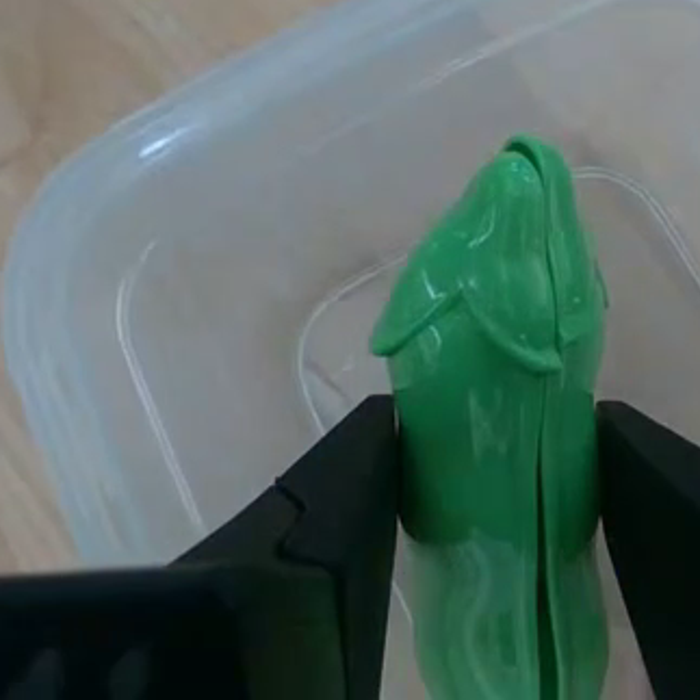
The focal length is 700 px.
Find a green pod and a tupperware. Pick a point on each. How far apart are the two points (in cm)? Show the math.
Green pod: pixel (495, 408), depth ≈ 8.9 cm
Tupperware: pixel (74, 310), depth ≈ 13.9 cm
Difference in the image plane ≈ 8.1 cm
Depth difference = 13.9 − 8.9 = 5.0 cm
Distance = √(difference in the image plane² + depth difference²) = √(8.1² + 5.0²) = 9.5 cm
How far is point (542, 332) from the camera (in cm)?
8.8
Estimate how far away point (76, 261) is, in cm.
14.0
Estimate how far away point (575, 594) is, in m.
0.092
